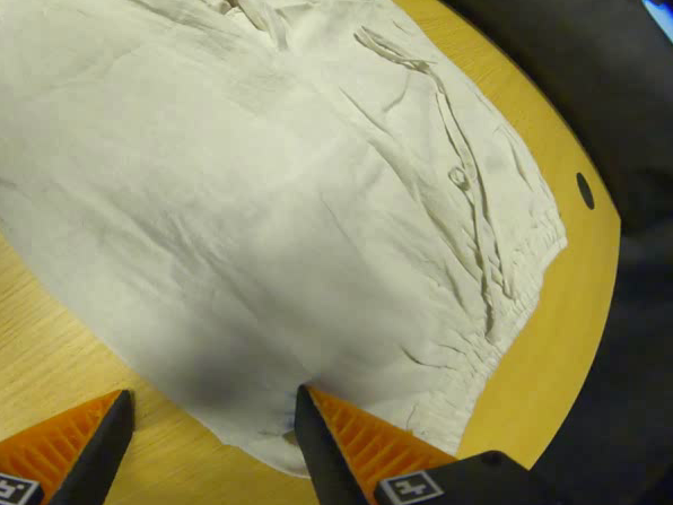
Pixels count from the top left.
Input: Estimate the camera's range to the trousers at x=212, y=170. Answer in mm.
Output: 159 mm
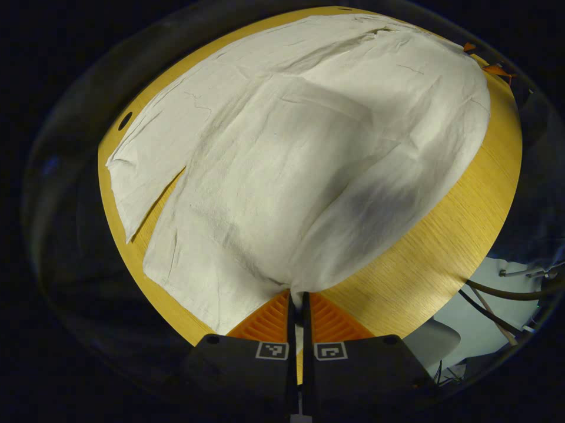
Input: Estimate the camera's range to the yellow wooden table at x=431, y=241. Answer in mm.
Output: 104 mm
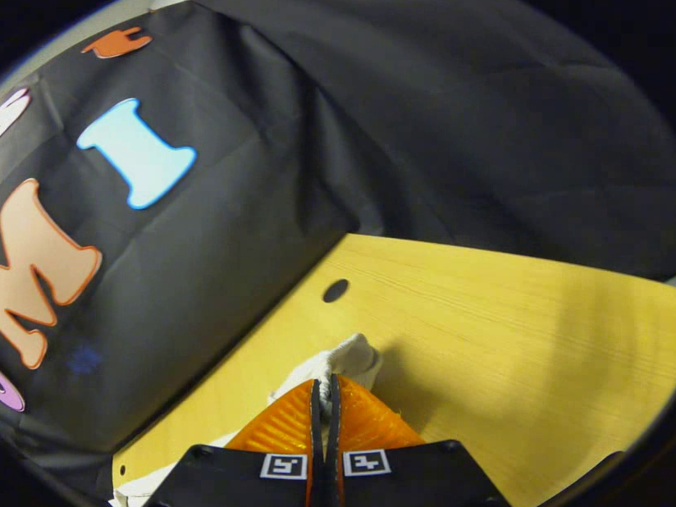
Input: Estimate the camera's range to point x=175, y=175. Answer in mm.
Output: 402 mm
